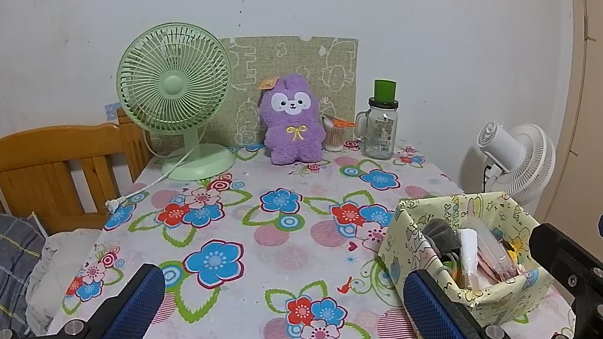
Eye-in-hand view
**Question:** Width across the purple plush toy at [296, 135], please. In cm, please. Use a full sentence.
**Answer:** Edge to edge, the purple plush toy at [296, 135] spans 12.3 centimeters.

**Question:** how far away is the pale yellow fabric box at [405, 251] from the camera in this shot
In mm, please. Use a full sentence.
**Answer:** From the lens, the pale yellow fabric box at [405, 251] is about 293 millimeters away.

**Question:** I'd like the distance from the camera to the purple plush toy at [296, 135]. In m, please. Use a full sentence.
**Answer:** Looking through the camera, the purple plush toy at [296, 135] is about 0.630 meters away.

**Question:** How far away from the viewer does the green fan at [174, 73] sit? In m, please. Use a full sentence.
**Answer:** The green fan at [174, 73] sits 0.446 meters from the camera.

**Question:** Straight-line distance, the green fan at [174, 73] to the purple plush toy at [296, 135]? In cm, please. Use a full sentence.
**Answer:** The direct distance between the green fan at [174, 73] and the purple plush toy at [296, 135] works out to 29.6 centimeters.

